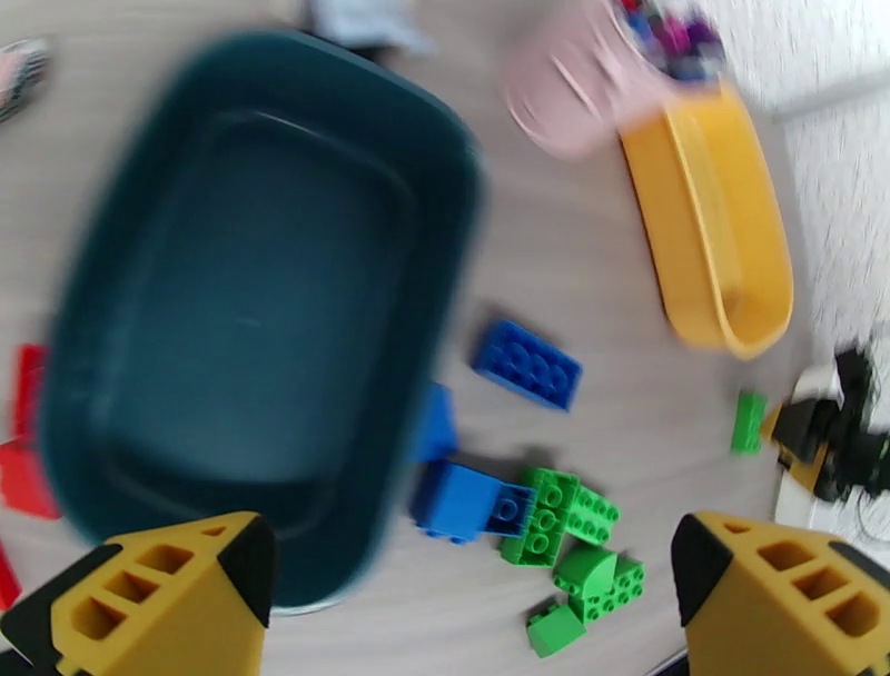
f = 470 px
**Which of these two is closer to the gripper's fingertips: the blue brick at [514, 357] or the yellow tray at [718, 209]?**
the blue brick

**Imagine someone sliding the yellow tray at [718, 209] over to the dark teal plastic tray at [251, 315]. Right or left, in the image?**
left

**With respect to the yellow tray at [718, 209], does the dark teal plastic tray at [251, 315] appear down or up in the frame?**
down

